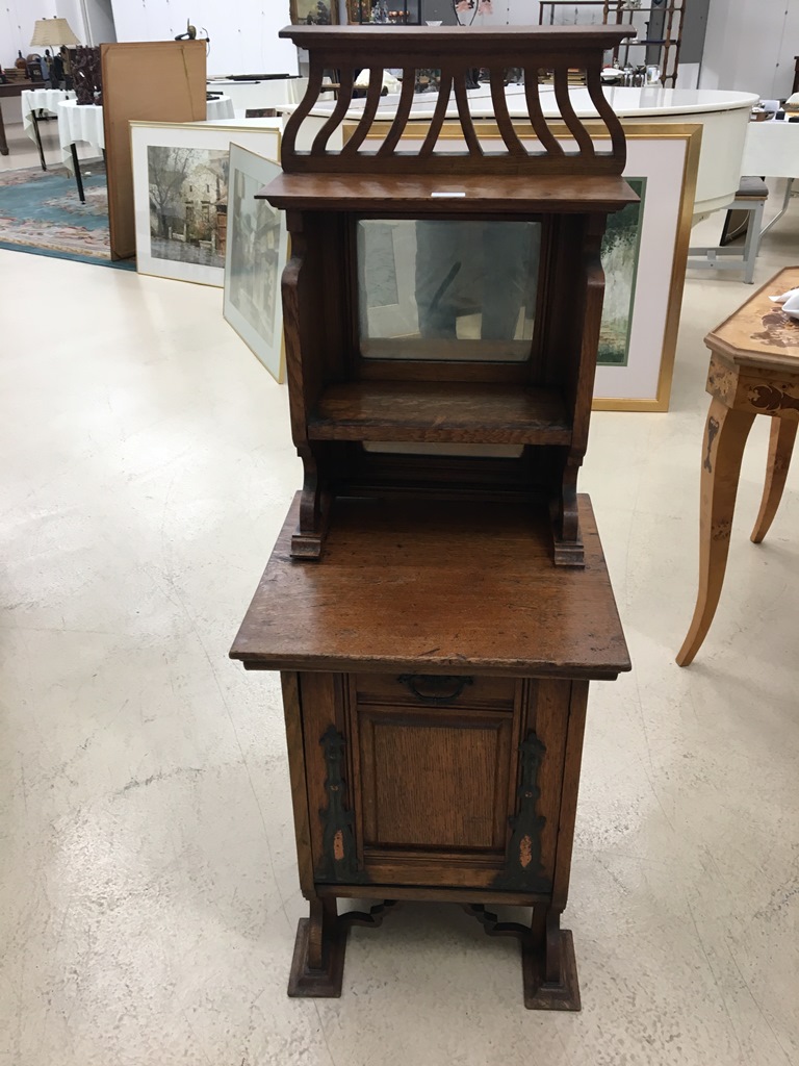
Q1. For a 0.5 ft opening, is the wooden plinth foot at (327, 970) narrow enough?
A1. yes

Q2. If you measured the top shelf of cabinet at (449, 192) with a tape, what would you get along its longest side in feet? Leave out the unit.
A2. 1.5

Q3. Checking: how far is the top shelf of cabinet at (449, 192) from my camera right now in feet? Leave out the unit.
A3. 5.4

